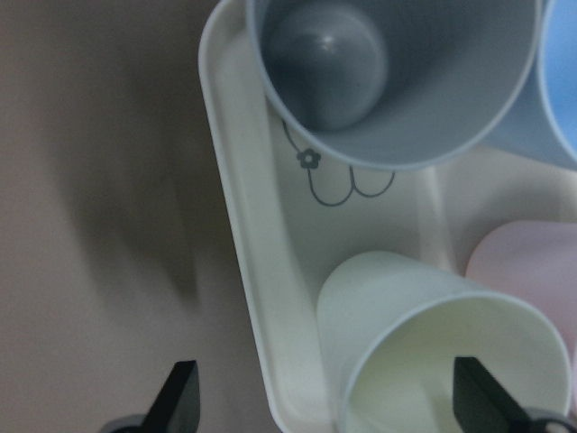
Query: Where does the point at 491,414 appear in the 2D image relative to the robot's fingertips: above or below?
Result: Below
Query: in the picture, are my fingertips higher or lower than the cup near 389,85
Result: Lower
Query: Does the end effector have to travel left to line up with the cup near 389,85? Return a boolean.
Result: False
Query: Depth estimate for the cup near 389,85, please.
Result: About 7.0 inches
